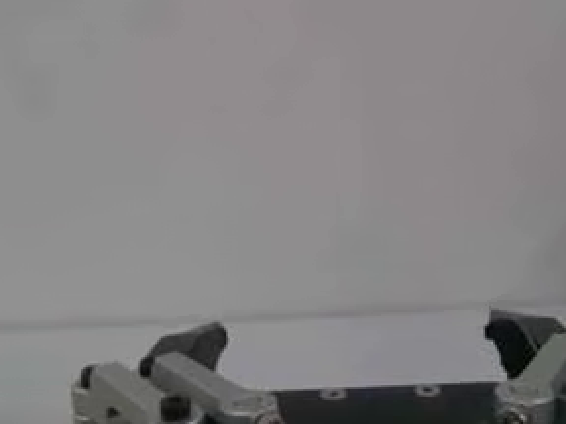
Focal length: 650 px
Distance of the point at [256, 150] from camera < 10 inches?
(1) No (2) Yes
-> (1) No
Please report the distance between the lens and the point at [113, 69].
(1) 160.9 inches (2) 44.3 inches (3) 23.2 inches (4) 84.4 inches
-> (3) 23.2 inches
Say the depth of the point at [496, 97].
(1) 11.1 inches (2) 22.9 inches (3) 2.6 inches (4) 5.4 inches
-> (2) 22.9 inches
